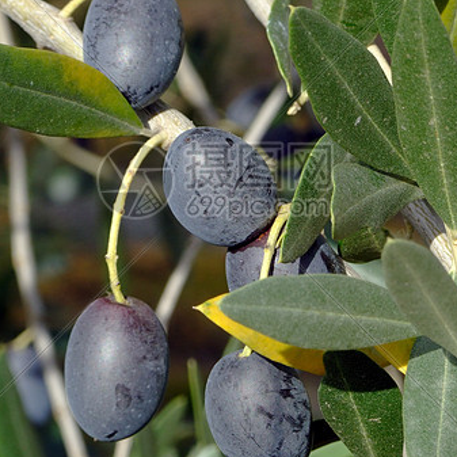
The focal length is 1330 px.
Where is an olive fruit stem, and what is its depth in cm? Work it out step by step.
Pixel: (121, 212)
Opposite edges: (114, 299), (153, 134)
Apparent size = sqrt((153 - 114)**2 + (299 - 134)**2) = 170 px
Actual size ~ 2.8 cm
Depth = focal length * actual size / apparent size = 1330 * 2.8 / 170 = 21.9 cm
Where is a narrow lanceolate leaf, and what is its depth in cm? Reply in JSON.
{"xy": [433, 107], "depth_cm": 20.2}
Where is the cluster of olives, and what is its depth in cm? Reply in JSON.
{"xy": [208, 213], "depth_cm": 21.8}
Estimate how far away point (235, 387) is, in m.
0.224
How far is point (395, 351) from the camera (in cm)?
21.7
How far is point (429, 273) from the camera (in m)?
0.186
